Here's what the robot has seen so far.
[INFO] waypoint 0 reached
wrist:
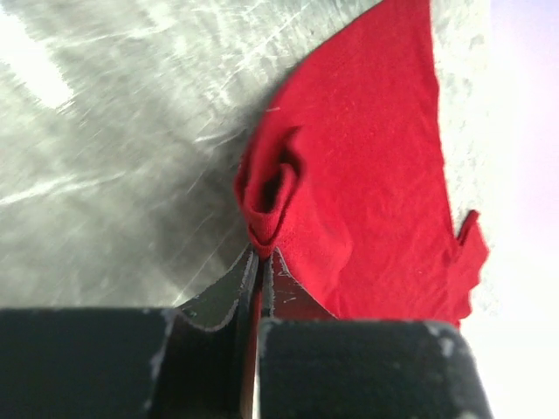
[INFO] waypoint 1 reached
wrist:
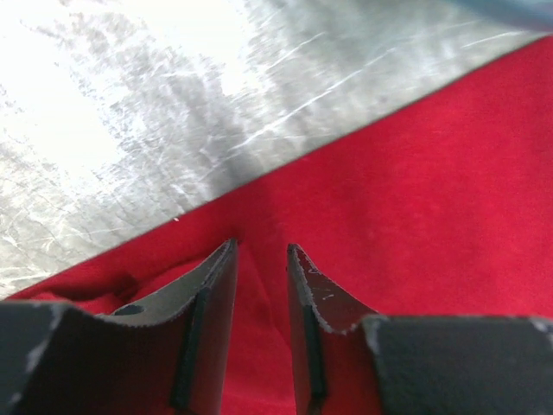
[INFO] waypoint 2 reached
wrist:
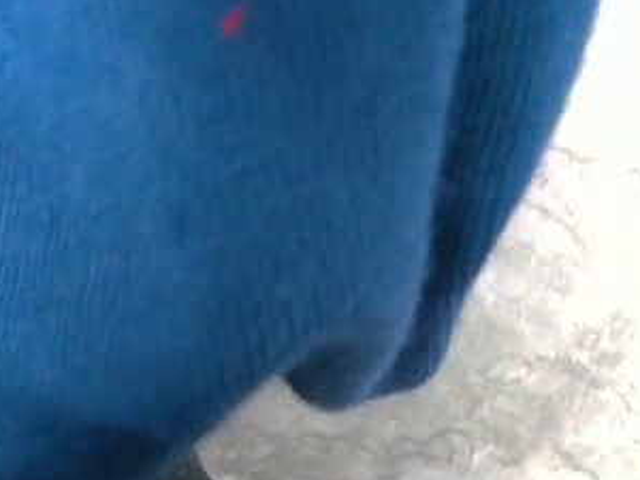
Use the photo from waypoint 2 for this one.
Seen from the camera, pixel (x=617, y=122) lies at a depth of 16cm.
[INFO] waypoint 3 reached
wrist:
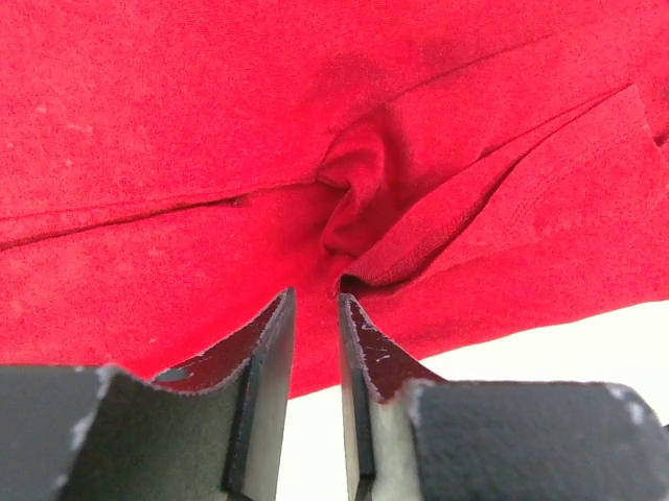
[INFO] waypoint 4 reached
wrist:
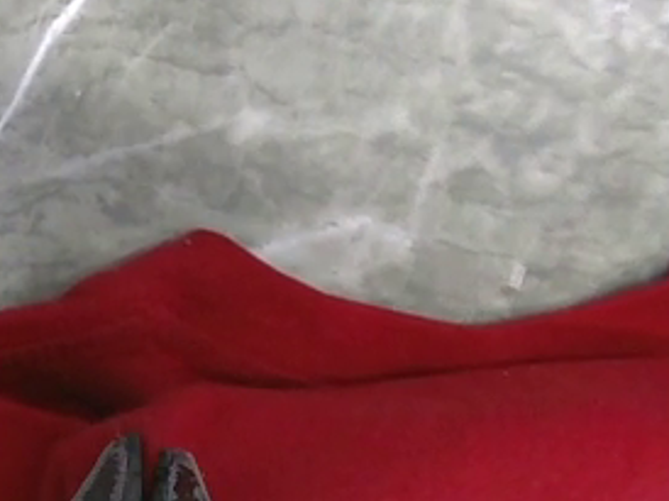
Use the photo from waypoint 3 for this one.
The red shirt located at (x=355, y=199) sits 17cm from the camera.
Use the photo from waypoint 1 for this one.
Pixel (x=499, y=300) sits 23cm from the camera.
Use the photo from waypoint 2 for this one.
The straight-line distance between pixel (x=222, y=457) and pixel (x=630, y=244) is 8cm.
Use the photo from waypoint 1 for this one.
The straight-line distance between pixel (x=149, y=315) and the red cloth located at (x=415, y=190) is 16cm.
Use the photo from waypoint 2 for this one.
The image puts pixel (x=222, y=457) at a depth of 15cm.
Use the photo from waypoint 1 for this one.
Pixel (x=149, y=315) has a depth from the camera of 7cm.
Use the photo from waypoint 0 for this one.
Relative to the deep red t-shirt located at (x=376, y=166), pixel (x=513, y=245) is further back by 36cm.
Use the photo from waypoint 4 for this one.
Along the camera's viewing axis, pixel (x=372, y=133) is 21cm out.
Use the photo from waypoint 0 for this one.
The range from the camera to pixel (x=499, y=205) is 66cm.
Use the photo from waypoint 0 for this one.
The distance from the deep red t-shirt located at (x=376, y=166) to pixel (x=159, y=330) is 35cm.
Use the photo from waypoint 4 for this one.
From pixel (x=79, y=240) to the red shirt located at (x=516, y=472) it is 12cm.
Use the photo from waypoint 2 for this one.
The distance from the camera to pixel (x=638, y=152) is 16cm.
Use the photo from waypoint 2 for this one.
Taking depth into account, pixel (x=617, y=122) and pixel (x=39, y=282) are 13cm apart.
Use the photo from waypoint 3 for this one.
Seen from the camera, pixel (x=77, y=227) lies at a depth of 17cm.
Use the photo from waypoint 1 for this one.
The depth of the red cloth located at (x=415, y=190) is 18cm.
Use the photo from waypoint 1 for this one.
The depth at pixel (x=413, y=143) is 17cm.
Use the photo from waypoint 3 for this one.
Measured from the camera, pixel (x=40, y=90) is 15cm away.
